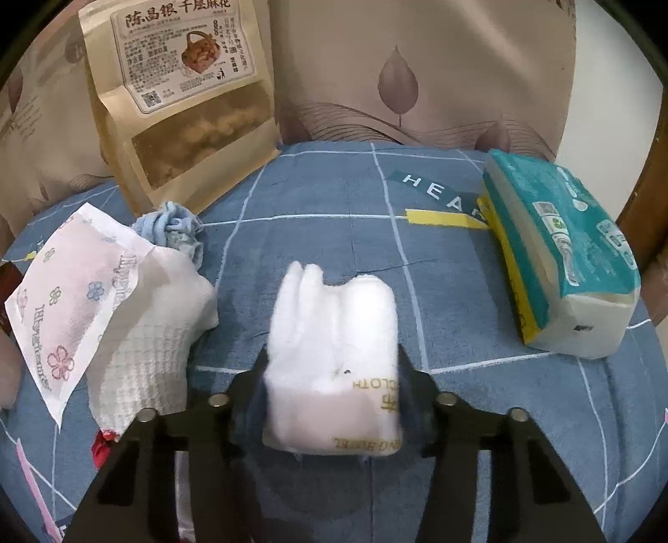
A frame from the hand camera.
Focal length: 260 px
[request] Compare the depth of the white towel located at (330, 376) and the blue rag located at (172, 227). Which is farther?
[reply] the blue rag
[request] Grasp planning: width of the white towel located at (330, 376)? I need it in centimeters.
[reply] 5 cm
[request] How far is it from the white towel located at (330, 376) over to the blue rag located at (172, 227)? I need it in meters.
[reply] 0.13 m
